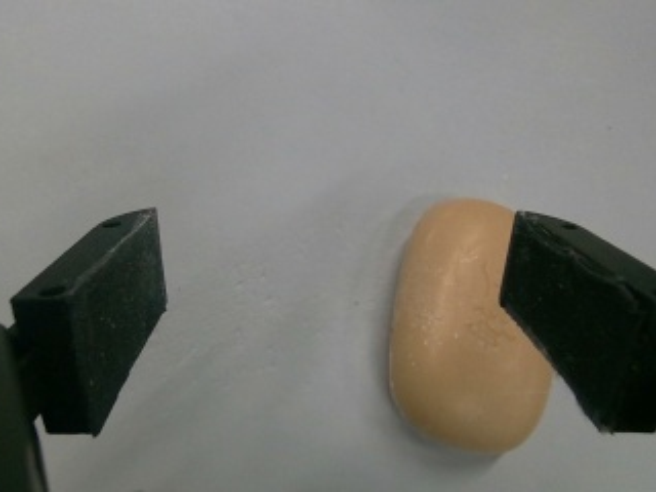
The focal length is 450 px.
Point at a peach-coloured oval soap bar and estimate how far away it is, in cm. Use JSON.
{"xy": [470, 370], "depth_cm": 14.4}
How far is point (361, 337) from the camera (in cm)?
16.7
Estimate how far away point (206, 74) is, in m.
0.201
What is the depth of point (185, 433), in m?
0.147
